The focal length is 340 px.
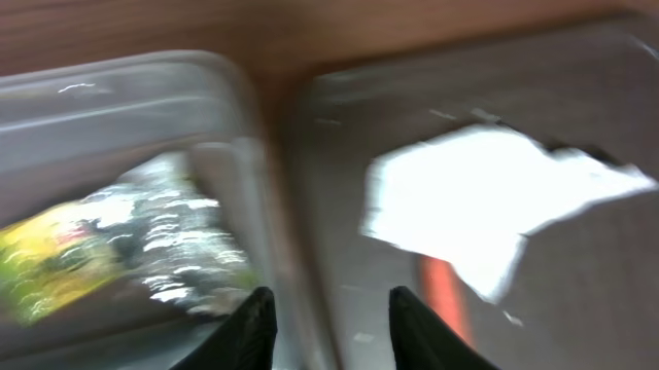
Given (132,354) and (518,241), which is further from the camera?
(518,241)

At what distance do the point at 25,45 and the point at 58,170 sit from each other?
0.275ft

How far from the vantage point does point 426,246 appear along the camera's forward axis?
0.22 m

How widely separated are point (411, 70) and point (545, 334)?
0.20 meters

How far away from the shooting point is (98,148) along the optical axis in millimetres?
208

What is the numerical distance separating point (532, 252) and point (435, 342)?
20.6cm

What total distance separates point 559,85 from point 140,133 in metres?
0.28

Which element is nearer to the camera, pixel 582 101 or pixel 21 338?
pixel 21 338

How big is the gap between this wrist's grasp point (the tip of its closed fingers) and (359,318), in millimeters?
135

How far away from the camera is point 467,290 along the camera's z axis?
22.4 centimetres

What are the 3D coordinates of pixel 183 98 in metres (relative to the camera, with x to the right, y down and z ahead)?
(-0.091, -0.054, 0.205)

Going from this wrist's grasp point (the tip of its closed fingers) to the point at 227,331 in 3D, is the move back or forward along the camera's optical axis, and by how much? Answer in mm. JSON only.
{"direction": "back", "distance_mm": 28}

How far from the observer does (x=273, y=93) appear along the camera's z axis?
0.22 meters

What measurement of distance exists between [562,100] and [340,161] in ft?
0.54

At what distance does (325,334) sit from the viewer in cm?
21.5

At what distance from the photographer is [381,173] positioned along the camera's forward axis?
0.728ft

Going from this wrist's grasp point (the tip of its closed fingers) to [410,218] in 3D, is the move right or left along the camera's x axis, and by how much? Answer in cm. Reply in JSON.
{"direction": "right", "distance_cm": 5.1}

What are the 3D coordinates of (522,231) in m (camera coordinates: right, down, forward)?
(0.131, 0.032, 0.229)

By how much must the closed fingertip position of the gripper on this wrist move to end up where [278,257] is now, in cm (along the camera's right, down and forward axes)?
(-3.4, 1.3, 12.0)

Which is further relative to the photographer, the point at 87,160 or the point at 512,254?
the point at 512,254

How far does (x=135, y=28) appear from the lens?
0.22 meters

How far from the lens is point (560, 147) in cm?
23.3

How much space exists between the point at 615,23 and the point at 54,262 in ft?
1.34

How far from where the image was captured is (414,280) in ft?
0.73

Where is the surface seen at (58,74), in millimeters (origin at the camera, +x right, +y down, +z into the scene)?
(-176, -71, 213)
